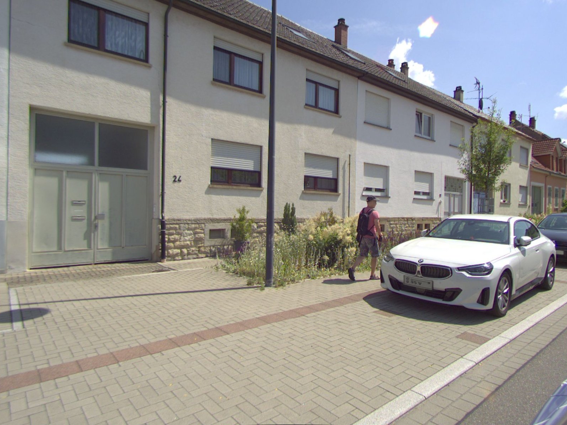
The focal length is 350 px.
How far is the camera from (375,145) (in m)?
14.8

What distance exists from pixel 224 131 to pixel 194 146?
1055 millimetres

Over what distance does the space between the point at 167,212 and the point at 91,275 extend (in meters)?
2.53

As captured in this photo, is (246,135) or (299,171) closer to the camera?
(246,135)

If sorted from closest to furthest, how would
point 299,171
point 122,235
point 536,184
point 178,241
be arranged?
point 122,235, point 178,241, point 299,171, point 536,184

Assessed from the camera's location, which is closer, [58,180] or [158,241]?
[58,180]

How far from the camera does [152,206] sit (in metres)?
9.48

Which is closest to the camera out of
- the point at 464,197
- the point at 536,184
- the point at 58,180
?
the point at 58,180

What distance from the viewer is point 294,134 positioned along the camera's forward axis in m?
12.1

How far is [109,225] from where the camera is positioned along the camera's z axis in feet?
29.1

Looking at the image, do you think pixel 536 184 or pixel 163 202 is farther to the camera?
pixel 536 184

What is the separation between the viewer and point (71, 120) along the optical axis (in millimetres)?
8301

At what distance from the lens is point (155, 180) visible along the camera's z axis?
9417 millimetres

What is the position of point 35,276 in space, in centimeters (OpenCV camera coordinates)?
(-495, 122, 715)

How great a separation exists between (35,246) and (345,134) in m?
10.4

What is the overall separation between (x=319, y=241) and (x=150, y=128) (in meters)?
5.30

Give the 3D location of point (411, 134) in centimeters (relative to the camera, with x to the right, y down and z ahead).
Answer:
(607, -358, 1648)

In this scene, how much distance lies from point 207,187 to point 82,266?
3651mm

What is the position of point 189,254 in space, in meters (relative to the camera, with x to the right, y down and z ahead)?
(-2.59, 1.12, 9.81)

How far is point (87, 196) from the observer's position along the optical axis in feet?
28.1

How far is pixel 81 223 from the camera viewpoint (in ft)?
27.9

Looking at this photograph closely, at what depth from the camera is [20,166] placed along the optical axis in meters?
7.57

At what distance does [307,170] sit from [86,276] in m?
7.68
